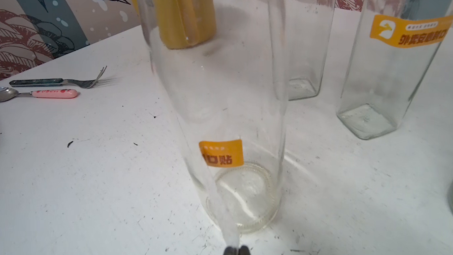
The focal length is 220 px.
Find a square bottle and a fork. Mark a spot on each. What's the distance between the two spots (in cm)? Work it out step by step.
Square bottle: at (384, 72), depth ≈ 19.7 cm
Fork: at (58, 81), depth ≈ 40.9 cm
Offset across the image ≈ 46.0 cm
Depth offset = 40.9 - 19.7 = 21.2 cm
Straight-line distance = √(offset across the image² + depth offset²) = √(46.0² + 21.2²) = 50.7 cm
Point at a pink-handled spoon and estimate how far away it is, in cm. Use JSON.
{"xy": [33, 93], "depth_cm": 38.7}
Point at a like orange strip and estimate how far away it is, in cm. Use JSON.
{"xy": [409, 30], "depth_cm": 17.1}
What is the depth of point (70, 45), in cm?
56.6
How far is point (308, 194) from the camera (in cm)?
21.5
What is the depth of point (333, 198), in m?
0.21
